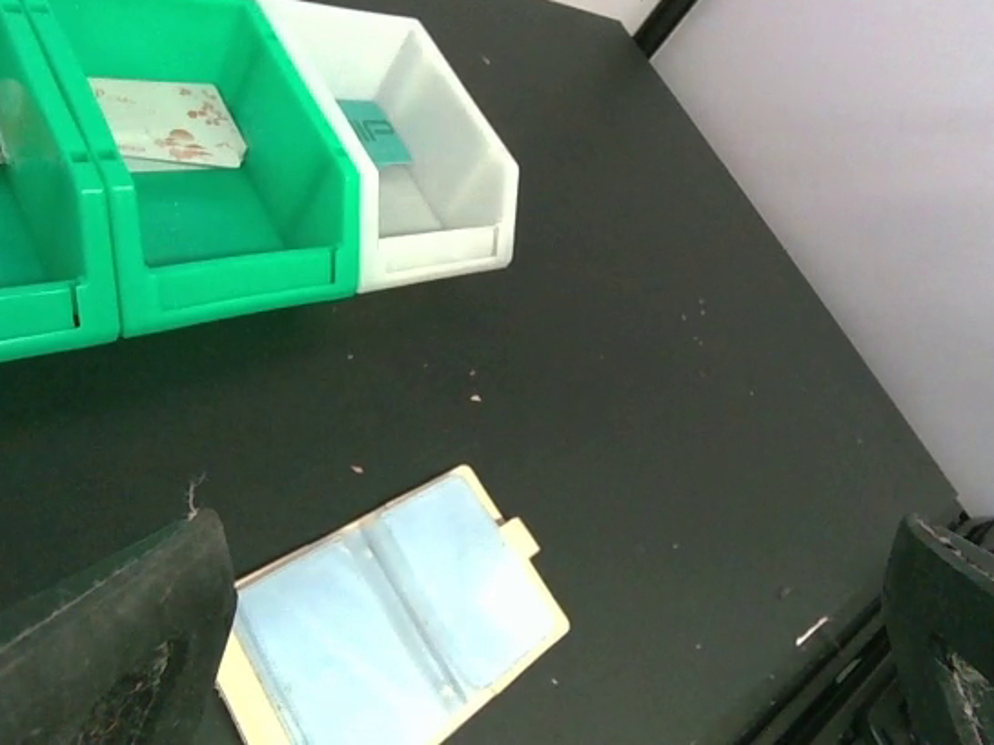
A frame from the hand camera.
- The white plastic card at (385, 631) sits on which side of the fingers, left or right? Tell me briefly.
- I'd say left.
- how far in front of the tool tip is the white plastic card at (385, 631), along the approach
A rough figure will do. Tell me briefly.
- Approx. 15 cm.
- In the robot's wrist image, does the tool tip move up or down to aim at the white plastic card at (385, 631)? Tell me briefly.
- Down, in the camera frame.
